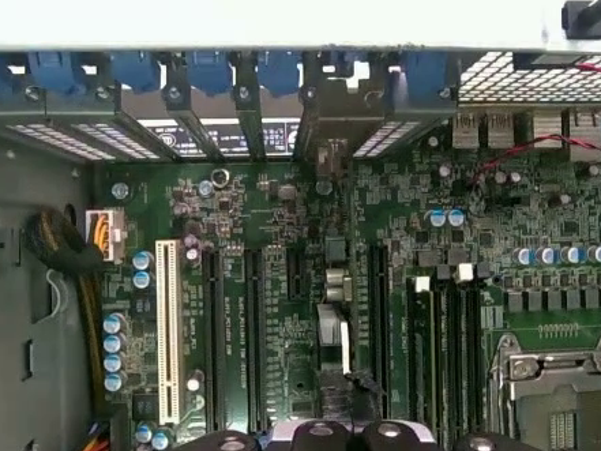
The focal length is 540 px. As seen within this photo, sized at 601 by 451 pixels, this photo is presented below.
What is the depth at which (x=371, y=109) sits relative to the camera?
0.548ft

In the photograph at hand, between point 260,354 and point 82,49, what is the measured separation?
18.3 cm

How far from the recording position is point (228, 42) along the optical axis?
12.0cm

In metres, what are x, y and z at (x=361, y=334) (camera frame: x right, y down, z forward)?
(0.031, 0.055, 0.271)

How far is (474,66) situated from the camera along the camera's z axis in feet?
0.615

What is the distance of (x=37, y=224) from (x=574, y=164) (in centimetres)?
25.7

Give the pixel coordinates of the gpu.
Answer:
[334, 338]

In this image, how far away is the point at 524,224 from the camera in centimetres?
27.7

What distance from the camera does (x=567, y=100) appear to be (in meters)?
0.239

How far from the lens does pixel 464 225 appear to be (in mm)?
275

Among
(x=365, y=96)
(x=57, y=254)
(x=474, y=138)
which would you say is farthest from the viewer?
(x=474, y=138)

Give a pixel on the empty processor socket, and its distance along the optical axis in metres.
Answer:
(563,399), 0.274 metres

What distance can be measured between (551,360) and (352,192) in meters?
0.135

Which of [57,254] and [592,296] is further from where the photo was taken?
[592,296]

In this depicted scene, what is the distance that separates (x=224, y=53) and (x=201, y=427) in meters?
0.191

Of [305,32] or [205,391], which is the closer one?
[305,32]

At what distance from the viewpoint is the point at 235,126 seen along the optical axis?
7.49 inches

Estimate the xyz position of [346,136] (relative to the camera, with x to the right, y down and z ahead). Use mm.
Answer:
(17, -33, 197)

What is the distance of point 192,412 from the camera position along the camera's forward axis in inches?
10.46
